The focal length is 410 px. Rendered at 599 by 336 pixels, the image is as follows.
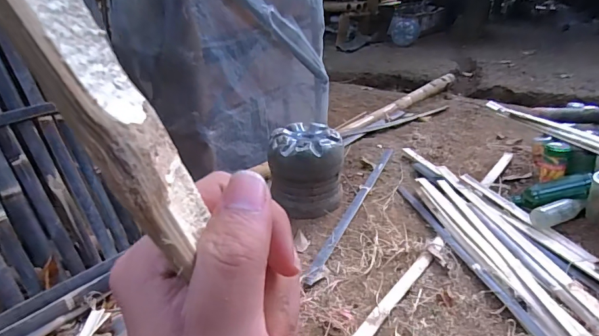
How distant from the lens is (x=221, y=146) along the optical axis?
5.110 feet

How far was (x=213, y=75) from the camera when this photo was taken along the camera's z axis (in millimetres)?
1459

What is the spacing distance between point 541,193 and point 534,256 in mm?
270

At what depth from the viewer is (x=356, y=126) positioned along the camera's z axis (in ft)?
6.493

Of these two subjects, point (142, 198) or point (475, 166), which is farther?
point (475, 166)

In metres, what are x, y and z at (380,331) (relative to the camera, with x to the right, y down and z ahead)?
(0.181, 0.365, 0.913)

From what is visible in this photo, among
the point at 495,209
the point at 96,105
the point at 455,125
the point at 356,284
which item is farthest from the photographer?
the point at 455,125

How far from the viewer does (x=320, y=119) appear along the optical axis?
2.054m

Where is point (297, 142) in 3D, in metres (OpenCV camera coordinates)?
(-0.005, -0.077, 1.250)

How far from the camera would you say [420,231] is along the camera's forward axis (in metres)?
1.224

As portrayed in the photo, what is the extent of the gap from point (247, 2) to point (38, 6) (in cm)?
152.4

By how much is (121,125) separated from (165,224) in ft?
0.092

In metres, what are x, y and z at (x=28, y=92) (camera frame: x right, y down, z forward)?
(-0.672, -0.188, 1.033)

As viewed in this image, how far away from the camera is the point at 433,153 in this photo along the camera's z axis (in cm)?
173.1

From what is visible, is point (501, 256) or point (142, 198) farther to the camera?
point (501, 256)

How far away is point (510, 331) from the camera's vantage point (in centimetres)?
89.0

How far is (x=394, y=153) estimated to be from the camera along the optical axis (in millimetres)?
1715

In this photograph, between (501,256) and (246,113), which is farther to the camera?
(246,113)

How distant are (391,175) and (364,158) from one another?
162 millimetres

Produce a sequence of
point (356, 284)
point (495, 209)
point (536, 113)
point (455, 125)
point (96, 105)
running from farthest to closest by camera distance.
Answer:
point (455, 125)
point (536, 113)
point (495, 209)
point (356, 284)
point (96, 105)

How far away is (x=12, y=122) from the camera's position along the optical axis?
1010mm

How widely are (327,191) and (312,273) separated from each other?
1.006 feet

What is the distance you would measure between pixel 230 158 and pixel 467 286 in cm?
96.7
